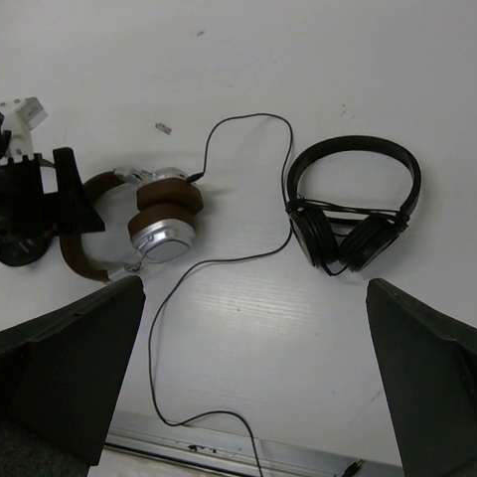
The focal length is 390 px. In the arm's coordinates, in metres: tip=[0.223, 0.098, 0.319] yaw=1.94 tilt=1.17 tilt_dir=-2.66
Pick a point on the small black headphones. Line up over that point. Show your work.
Small black headphones: at (373, 234)
Where the gripper would land: (338, 328)
Gap right in the image ≈ 0.045 m
Gap up in the image ≈ 0.089 m
Image right, in the arm's axes = (cos(yaw), sin(yaw)) = (cos(1.94), sin(1.94)) = (-0.361, 0.933)
Image up, in the arm's axes = (-sin(yaw), cos(yaw)) = (-0.933, -0.361)
Move = gap right × image right + gap up × image up = 0.045 × (-0.361, 0.933) + 0.089 × (-0.933, -0.361) = (-0.099, 0.010) m
Goal = tip + move = (0.223, 0.098) + (-0.099, 0.010) = (0.124, 0.108) m
Length of the move = √((-0.099)² + 0.010²) = 0.100 m
Lined up to begin with (within 0.02 m)? 0.100 ≥ 0.02, so no
